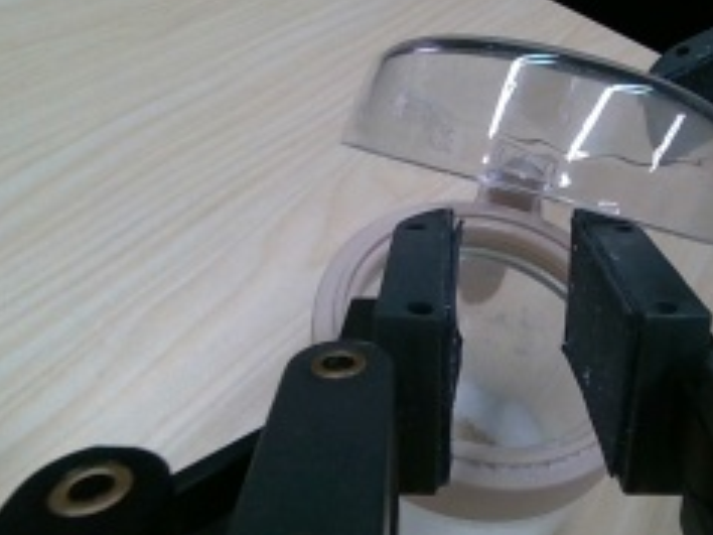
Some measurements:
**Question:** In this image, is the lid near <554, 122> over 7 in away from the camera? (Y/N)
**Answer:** N.

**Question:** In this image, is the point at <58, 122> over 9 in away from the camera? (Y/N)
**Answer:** Y.

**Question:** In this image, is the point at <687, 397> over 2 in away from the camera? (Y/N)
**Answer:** Y.

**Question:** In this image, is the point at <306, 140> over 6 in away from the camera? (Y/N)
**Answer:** Y.

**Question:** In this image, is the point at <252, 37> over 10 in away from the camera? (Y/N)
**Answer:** Y.

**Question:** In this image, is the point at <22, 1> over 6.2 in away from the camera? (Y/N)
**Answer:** Y.

